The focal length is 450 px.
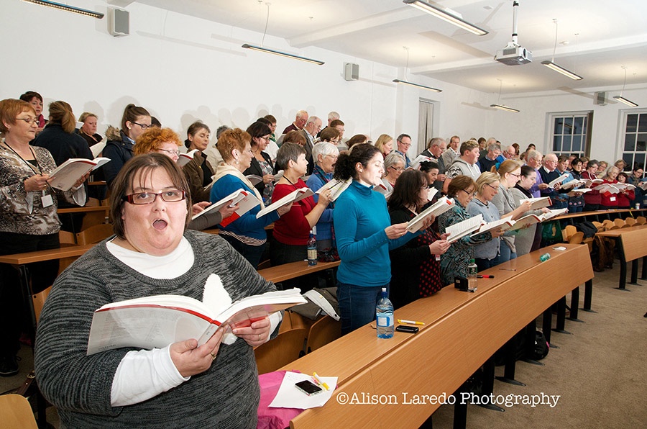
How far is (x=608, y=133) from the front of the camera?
516 inches

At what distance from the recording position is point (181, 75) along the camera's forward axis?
24.2 ft

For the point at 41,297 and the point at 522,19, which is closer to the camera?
the point at 41,297

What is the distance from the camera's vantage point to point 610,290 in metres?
5.87

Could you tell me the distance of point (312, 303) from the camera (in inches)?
106

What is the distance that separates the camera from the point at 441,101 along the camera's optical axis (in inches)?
506

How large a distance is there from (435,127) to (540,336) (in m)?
9.98

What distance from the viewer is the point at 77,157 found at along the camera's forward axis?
12.8 ft

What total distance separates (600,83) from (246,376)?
47.9 feet

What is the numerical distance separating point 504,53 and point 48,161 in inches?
252

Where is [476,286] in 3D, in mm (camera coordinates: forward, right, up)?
(2961, 1013, -474)

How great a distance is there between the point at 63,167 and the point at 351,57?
8.77m

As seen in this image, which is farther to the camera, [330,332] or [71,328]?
[330,332]

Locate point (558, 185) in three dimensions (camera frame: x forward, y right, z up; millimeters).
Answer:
(6715, 3530, 438)

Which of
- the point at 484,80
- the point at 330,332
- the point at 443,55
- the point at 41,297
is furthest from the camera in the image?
the point at 484,80

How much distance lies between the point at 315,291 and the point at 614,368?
101 inches

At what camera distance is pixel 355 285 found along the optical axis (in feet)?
8.25

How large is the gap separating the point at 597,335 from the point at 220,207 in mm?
3806

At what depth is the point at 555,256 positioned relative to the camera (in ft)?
13.4

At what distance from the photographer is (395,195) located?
117 inches

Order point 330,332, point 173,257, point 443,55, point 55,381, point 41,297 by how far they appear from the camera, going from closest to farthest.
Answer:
point 55,381 < point 173,257 < point 41,297 < point 330,332 < point 443,55

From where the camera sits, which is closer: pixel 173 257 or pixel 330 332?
pixel 173 257

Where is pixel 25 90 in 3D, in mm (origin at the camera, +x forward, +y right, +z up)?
(5820, -3885, 1617)
